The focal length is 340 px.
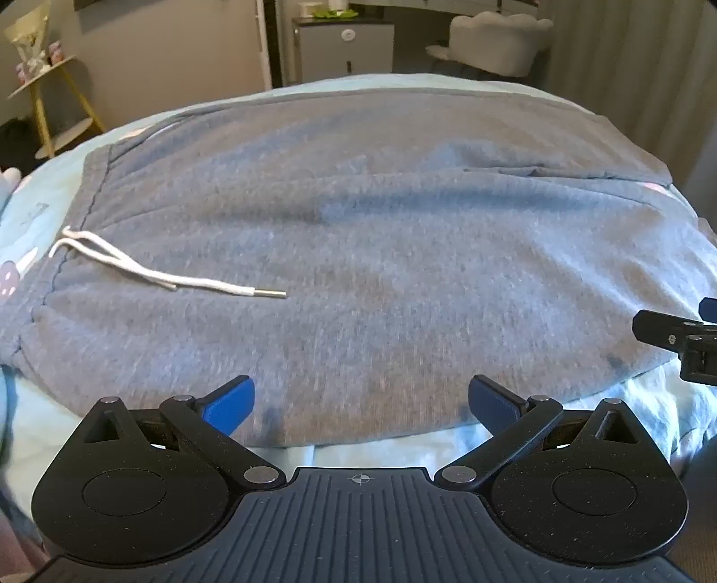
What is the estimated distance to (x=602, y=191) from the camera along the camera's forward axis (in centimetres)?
30.7

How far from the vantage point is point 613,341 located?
20.2 centimetres

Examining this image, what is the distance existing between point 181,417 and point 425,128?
39.3cm

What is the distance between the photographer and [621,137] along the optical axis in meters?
0.475

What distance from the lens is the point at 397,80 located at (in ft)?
1.652

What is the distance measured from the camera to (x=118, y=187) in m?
0.289

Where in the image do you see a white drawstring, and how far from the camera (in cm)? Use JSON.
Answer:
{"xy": [148, 273], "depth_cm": 22.1}

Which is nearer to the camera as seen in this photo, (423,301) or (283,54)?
(423,301)

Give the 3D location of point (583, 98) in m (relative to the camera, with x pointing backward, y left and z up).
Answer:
(-1.064, -1.004, 0.899)

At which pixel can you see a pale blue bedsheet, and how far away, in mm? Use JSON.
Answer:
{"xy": [385, 449], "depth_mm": 173}

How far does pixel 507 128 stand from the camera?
0.390m

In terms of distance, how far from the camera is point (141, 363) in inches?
7.08

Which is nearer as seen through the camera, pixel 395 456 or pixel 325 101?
pixel 395 456

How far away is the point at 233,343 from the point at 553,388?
0.205 m

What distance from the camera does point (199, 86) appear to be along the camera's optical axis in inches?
53.67

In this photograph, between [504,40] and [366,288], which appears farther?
[504,40]

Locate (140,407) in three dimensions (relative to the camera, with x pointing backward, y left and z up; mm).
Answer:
(-159, 128, -63)

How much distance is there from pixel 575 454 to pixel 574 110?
2.260ft

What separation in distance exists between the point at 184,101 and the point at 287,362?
184.7 centimetres
